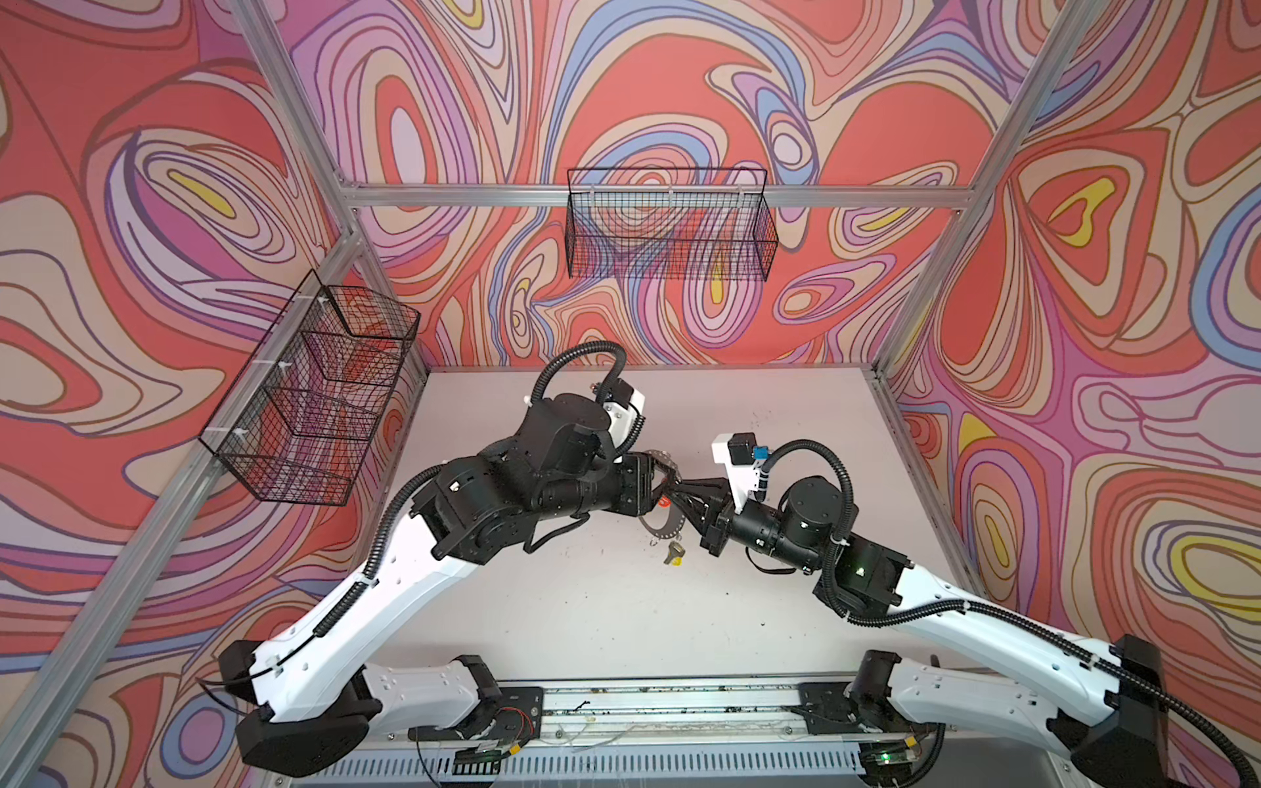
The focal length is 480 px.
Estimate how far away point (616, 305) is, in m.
1.149
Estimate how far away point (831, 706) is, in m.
0.746
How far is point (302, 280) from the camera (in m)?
0.777
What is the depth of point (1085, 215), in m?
0.716
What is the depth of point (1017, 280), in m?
0.844
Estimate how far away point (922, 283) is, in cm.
108.8
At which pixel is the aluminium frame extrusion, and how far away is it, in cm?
(354, 186), 89.4 cm
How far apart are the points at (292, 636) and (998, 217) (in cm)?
121.3
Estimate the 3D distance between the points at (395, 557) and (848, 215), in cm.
101.9
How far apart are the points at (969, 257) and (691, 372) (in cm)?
64.5
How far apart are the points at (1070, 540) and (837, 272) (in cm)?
65.1
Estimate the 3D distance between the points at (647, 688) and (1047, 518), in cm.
70.2
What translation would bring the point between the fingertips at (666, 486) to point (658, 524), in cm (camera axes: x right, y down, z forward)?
-1.0, 5.7, 2.5
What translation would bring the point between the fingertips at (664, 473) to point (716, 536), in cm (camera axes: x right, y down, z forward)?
6.0, 7.0, -3.6
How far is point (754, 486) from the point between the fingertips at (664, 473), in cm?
11.1
